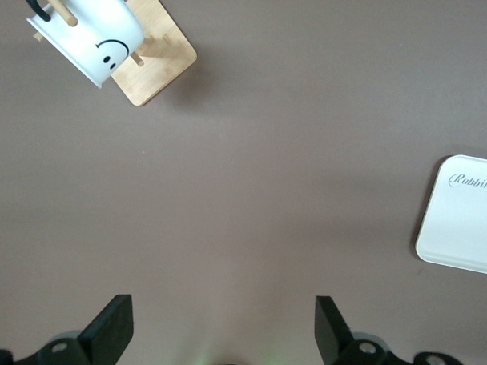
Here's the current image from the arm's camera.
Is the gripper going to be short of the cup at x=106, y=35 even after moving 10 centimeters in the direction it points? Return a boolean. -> True
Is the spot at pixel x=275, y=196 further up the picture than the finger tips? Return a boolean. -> True.
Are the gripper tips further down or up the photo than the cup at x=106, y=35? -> In the photo, the gripper tips appear further down.
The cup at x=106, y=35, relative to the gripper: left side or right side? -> Left, no doubt.
